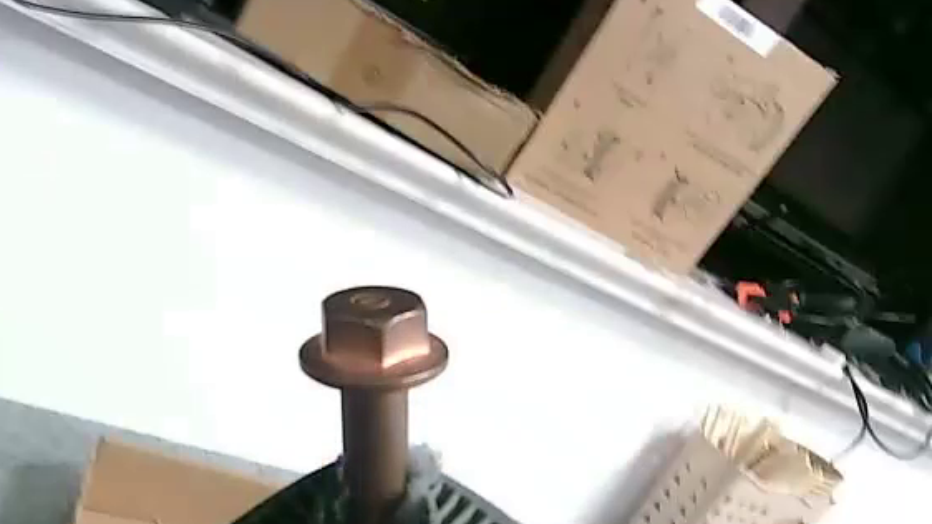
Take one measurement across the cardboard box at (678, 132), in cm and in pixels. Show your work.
Physical size ≈ 16.5 cm
Endpoints: (560, 50), (755, 186)
Size in pixels = √((755 - 560)² + (186 - 50)²) = 238 px
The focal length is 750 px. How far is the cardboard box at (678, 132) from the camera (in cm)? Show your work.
Distance = focal length · physical size / size in pixels = 750 · 16.5 / 238 = 52.0 cm
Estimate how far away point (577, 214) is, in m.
0.525
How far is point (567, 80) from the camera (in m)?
0.479
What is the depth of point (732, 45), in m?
0.480
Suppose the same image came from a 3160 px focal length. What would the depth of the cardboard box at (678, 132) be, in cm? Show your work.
Distance = focal length · physical size / size in pixels = 3160 · 16.5 / 238 = 219.1 cm
